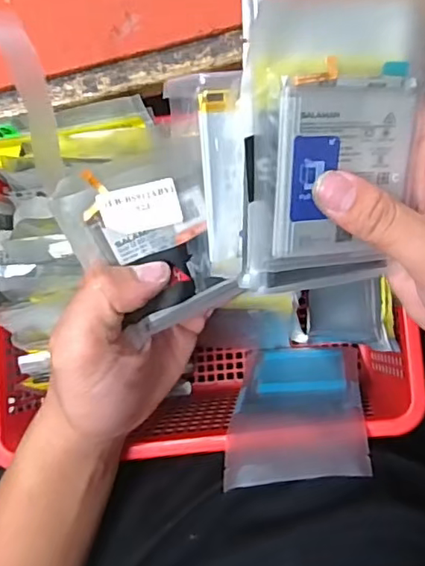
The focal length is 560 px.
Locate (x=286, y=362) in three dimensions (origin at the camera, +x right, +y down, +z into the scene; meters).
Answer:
(0.054, 0.056, 0.403)

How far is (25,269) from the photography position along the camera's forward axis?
32.8 centimetres

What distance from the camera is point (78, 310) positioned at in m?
0.264

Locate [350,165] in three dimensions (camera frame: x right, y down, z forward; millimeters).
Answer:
(61, -53, 242)

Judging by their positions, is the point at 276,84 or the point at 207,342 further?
the point at 207,342

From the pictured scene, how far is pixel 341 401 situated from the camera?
35.0 centimetres

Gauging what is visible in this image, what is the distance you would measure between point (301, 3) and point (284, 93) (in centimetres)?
3.5

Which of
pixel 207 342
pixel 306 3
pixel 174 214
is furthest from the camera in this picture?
pixel 207 342

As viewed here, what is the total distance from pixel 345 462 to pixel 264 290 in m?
0.112

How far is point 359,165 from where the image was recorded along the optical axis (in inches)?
9.59

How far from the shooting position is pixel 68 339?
265 millimetres

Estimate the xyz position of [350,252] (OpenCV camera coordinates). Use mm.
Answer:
(66, -15, 262)

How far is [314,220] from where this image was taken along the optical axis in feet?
0.824

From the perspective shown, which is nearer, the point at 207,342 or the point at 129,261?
the point at 129,261

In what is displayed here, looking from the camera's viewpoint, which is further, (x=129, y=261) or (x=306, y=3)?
(x=129, y=261)

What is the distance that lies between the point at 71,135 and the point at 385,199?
185mm

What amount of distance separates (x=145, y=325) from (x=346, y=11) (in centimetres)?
17.4

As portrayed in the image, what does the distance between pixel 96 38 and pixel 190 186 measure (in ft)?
0.402

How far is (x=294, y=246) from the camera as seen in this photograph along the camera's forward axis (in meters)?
0.257

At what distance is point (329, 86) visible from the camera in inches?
8.84

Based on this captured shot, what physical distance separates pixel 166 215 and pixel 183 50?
0.118 meters

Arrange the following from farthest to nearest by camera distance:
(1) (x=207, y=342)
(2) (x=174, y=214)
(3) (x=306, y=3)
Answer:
(1) (x=207, y=342), (2) (x=174, y=214), (3) (x=306, y=3)

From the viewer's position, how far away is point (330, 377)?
1.223 feet
